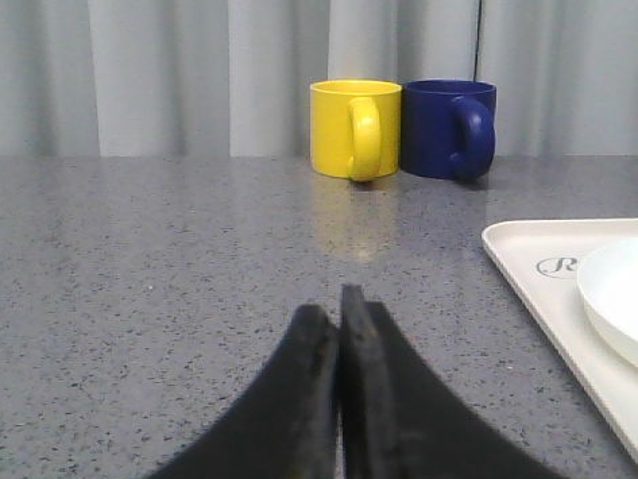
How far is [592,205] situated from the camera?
1.756 ft

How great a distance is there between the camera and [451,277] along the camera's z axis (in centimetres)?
40.5

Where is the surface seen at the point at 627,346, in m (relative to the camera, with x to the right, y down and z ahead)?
(0.141, 0.048, 0.303)

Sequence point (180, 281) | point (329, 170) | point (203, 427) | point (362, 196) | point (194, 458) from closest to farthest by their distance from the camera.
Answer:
1. point (194, 458)
2. point (203, 427)
3. point (180, 281)
4. point (362, 196)
5. point (329, 170)

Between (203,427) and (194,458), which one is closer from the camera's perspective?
(194,458)

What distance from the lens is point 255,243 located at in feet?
1.504

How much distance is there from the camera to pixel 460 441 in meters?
0.071

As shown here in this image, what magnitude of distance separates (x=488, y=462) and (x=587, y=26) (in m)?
0.675

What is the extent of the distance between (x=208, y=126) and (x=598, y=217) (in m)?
0.415

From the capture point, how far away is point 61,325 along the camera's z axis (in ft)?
1.160

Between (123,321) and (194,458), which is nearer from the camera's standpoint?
(194,458)

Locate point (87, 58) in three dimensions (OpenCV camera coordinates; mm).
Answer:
(-232, -181, 663)

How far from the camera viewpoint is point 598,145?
2.261 ft

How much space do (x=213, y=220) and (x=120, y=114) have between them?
0.795ft

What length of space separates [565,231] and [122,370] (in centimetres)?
30.8

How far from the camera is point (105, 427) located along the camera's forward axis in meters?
0.275

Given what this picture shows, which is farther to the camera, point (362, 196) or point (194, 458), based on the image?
point (362, 196)

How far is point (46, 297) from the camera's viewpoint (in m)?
0.384

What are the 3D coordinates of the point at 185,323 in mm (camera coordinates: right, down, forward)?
(-70, 44, 354)

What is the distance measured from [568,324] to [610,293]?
45 mm

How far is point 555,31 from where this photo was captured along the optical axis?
66.1 centimetres

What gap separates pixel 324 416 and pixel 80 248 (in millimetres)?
399

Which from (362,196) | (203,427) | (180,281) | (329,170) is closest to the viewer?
(203,427)
